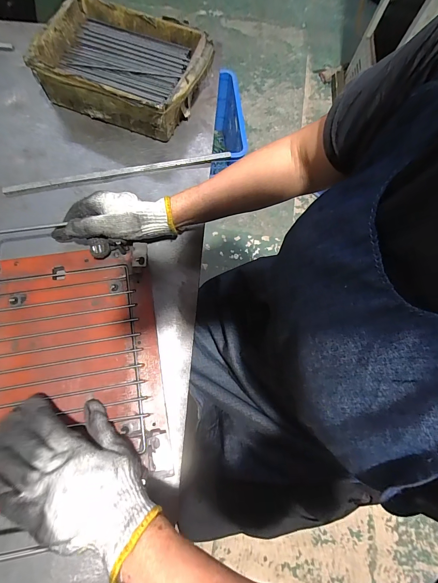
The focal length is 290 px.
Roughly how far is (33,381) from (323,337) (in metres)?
0.34

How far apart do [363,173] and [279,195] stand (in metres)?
0.15

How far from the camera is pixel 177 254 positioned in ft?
1.43

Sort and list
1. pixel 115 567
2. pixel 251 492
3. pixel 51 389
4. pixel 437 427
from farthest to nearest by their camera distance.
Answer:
pixel 251 492 → pixel 51 389 → pixel 115 567 → pixel 437 427

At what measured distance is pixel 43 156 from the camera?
0.45 meters

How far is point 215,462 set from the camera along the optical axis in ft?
1.73

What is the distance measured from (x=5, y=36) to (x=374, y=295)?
2.468 ft

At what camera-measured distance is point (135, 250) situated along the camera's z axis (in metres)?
0.40

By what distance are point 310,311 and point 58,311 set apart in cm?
32.1

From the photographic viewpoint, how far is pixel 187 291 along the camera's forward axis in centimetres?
42.8

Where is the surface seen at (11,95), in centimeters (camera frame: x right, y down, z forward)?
(-36.3, -34.4, 47.6)

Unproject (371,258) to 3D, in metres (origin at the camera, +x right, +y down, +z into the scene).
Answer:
(0.109, -0.025, 0.214)

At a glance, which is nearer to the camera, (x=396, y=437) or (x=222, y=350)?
(x=396, y=437)

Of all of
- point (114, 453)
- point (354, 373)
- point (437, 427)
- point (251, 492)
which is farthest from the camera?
point (251, 492)

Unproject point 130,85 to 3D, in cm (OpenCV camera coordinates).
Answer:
(-14.7, -33.9, 45.6)

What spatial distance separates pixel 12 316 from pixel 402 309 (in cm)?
42.9

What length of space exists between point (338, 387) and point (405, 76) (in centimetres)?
24.4

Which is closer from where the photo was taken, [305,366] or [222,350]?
[305,366]

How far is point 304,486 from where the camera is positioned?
0.44 meters

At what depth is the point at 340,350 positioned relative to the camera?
0.23 m

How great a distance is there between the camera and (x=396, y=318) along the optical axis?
0.19 m

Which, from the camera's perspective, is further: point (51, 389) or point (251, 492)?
point (251, 492)

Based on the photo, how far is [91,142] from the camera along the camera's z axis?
46.7 cm
